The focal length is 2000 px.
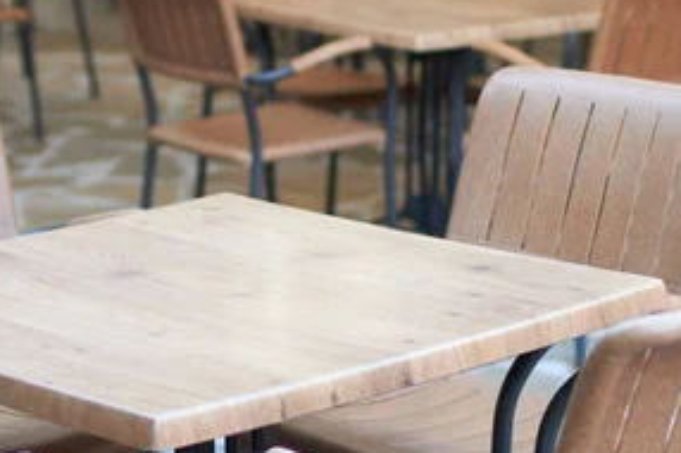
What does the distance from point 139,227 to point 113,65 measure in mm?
5810

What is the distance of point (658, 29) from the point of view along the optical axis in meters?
4.61

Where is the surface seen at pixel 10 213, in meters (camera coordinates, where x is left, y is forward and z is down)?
(0.53, 3.18, -0.02)

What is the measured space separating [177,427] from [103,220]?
93 cm

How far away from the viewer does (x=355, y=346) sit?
2.18 meters

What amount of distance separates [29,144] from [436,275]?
4676 millimetres

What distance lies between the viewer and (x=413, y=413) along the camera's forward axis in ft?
9.54

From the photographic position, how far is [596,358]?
183 cm

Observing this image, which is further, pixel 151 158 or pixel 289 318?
pixel 151 158

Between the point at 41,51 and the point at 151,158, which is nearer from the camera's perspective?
the point at 151,158

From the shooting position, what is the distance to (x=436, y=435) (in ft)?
9.25

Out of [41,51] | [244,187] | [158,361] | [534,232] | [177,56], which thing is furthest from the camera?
[41,51]

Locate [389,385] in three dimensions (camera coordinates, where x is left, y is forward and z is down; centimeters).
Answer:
(-5, 213, 17)

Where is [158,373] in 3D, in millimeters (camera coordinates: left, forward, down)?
(193, 2104, 155)

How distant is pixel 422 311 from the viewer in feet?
7.67

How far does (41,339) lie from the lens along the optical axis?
2249 millimetres

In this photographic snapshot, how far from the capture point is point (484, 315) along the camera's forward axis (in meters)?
2.31

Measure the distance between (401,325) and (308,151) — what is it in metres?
2.64

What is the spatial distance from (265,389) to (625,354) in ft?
1.30

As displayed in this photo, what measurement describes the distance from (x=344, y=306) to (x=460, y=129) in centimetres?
260

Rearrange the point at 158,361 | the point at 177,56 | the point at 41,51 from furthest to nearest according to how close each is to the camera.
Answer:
the point at 41,51 → the point at 177,56 → the point at 158,361

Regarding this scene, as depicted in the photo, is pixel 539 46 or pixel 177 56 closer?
pixel 177 56

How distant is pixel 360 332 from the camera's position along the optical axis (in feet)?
7.36
